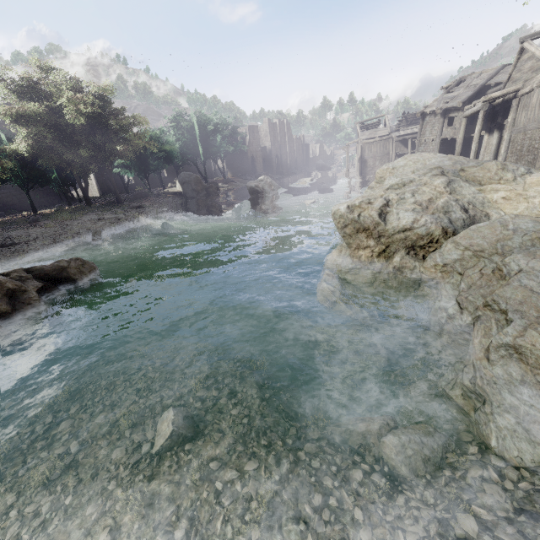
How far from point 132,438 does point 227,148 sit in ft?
154

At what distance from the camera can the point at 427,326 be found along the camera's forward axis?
711 centimetres

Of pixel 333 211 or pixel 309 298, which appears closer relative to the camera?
pixel 333 211

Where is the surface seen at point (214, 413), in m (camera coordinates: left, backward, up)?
(1.10, -5.39, -2.87)

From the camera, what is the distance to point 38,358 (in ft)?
26.6

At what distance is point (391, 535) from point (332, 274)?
646cm

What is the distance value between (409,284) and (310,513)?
6669 mm

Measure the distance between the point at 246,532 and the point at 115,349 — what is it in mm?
6167

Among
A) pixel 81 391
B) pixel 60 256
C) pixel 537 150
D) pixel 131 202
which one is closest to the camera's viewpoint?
pixel 81 391

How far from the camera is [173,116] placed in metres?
41.3

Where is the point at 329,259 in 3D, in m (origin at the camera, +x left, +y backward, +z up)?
(-2.27, -10.32, 0.40)

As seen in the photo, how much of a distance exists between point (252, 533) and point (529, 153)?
2509cm

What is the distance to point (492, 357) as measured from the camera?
465 centimetres

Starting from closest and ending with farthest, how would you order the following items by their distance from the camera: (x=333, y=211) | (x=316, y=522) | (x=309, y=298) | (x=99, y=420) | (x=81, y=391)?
(x=316, y=522) < (x=99, y=420) < (x=81, y=391) < (x=333, y=211) < (x=309, y=298)

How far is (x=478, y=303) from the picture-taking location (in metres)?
5.64

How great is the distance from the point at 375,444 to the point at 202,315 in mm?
6629

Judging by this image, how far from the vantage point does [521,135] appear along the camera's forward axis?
18.9m

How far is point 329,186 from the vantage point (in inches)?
1777

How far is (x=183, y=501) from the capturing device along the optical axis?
3.98 meters

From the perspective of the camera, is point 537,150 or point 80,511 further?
point 537,150

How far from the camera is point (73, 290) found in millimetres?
10648

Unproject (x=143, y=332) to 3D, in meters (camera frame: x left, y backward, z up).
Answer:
(4.09, -8.69, -2.02)

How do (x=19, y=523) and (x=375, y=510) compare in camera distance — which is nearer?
(x=375, y=510)
